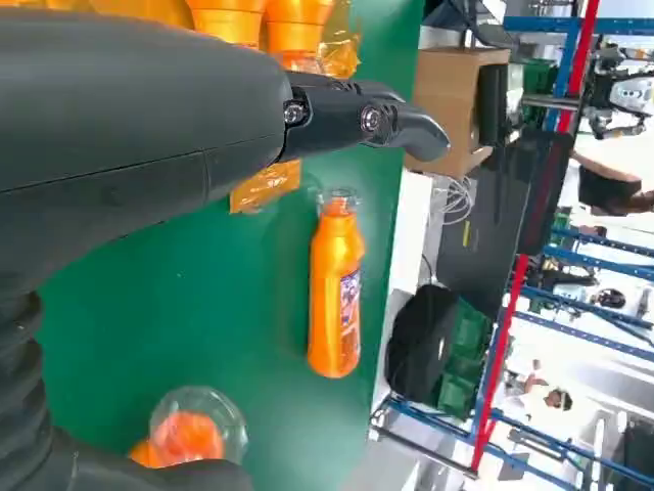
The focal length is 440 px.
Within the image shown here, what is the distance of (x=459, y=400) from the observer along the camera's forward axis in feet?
7.59

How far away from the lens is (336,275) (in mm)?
558

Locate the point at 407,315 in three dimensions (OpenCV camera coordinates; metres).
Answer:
(0.171, 0.149, 0.927)

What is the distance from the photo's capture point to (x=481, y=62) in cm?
64.0

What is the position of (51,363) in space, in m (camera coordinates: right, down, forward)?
(-0.209, 0.090, 0.335)

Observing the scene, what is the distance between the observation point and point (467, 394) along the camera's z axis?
2.30 meters

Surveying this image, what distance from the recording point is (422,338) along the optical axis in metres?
0.91

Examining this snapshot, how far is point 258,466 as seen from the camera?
610 millimetres

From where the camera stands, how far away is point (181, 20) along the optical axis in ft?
1.17

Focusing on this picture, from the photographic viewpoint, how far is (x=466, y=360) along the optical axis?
7.517 ft

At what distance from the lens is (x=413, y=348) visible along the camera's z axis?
91.5cm
